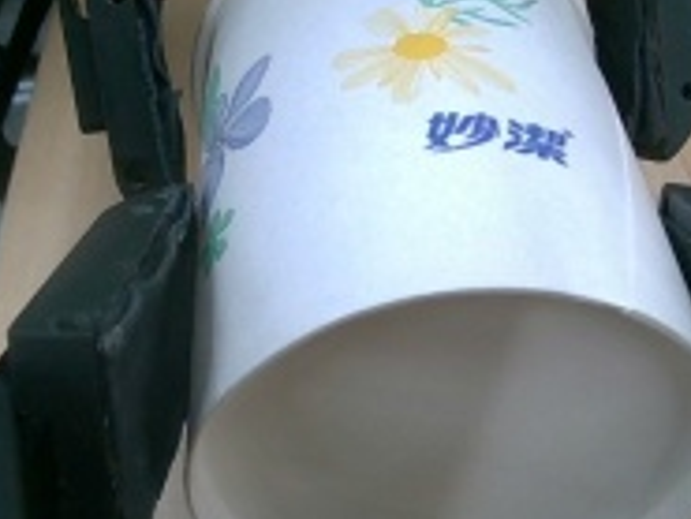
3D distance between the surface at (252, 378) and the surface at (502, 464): 0.027m
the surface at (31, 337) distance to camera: 0.066m
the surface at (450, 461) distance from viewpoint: 0.080m
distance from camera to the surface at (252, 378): 0.072m
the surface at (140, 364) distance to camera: 0.073m
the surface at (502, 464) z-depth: 0.080m
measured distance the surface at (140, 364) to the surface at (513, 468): 0.037m
